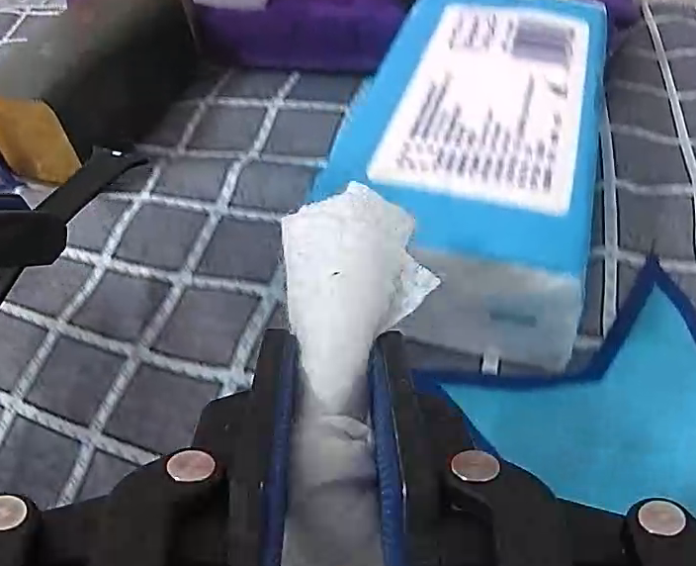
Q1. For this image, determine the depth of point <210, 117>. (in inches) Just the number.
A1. 12.4

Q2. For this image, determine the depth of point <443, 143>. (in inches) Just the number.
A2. 7.6

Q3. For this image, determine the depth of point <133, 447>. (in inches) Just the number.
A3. 7.9

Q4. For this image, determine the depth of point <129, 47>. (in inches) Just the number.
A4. 11.0

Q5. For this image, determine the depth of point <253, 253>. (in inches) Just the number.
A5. 9.9

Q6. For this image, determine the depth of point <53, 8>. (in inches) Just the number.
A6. 17.8

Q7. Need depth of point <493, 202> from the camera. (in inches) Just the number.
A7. 7.0

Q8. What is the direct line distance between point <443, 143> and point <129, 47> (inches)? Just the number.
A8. 7.2

